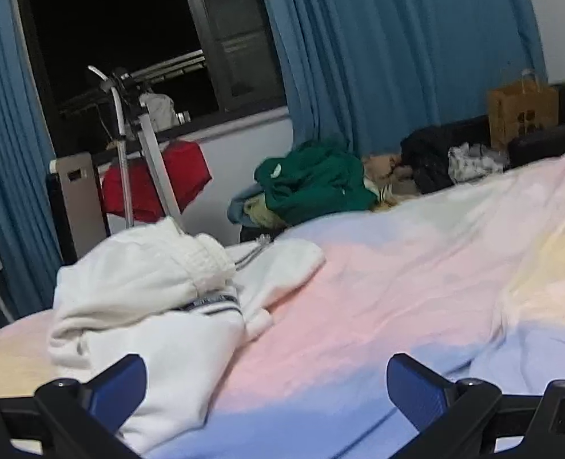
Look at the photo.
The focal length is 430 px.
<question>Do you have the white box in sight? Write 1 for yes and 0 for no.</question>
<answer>0</answer>
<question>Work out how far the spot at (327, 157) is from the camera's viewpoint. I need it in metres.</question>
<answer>The depth is 1.67 m.</answer>
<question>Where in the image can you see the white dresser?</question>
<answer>This photo doesn't show any white dresser.</answer>
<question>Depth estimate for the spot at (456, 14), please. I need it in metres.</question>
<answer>It's roughly 1.81 m from the lens.</answer>
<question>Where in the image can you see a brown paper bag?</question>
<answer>(521, 112)</answer>
